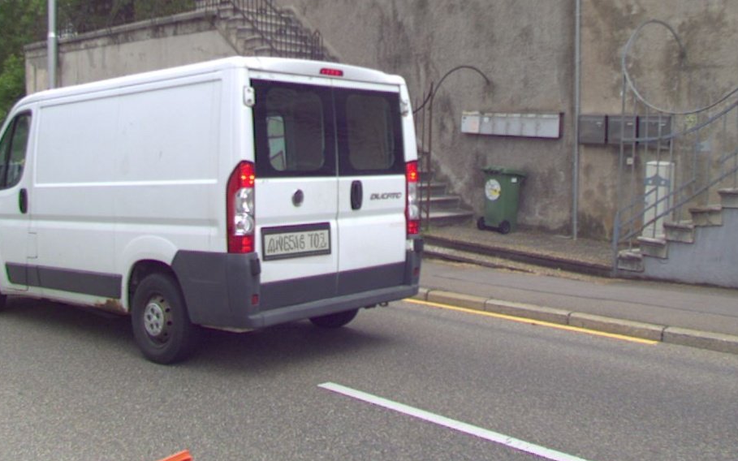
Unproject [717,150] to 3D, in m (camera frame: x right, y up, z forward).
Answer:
(4.17, 0.95, 9.86)

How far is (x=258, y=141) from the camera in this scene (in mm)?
5092

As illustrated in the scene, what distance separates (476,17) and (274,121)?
7866 millimetres

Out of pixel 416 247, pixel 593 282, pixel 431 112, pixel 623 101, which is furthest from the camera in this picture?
pixel 623 101

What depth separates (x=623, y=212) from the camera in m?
10.8

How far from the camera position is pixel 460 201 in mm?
5918

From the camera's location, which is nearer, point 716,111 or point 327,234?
point 327,234

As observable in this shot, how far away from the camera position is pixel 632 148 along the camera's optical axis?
9493 mm

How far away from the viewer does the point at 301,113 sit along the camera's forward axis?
15.9ft

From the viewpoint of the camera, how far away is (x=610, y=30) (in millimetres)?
10579

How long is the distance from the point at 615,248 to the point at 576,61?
2.60 meters

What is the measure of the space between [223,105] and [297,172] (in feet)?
2.76

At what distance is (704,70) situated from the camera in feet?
32.2

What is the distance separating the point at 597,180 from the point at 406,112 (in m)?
6.18

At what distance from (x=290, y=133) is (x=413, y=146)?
1.92 metres

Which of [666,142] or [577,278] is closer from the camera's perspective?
[577,278]

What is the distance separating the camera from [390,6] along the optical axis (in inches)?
529

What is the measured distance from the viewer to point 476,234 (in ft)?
20.0

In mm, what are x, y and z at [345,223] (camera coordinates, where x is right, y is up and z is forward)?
(-147, 47, 4968)

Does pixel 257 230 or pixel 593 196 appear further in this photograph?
pixel 593 196

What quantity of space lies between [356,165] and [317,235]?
1.58 ft

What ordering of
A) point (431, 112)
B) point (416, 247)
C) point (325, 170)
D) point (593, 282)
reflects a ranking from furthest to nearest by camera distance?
1. point (593, 282)
2. point (431, 112)
3. point (416, 247)
4. point (325, 170)

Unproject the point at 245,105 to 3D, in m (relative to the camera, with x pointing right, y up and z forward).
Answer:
(-0.80, 0.79, 5.19)
